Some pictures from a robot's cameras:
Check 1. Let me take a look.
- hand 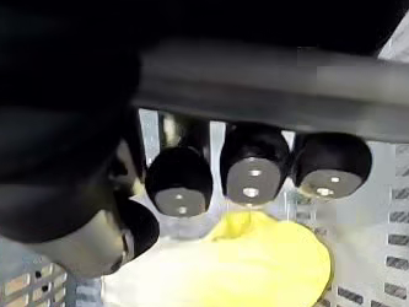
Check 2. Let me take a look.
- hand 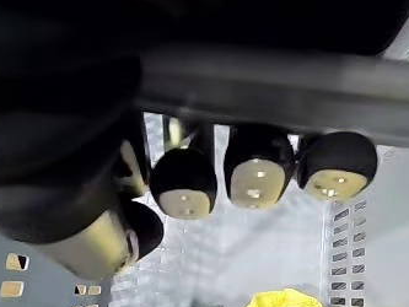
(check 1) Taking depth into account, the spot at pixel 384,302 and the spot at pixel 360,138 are nineteen centimetres apart.
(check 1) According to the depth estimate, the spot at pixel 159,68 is seven centimetres from the camera.
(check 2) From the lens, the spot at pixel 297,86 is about seven centimetres away.
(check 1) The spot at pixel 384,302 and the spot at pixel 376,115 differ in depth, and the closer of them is the spot at pixel 376,115.
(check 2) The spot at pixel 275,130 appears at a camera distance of eight centimetres.
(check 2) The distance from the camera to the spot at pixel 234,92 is seven centimetres.
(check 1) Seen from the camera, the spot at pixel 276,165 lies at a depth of eight centimetres.
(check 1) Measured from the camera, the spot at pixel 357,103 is seven centimetres away.
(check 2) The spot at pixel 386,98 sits seven centimetres from the camera.
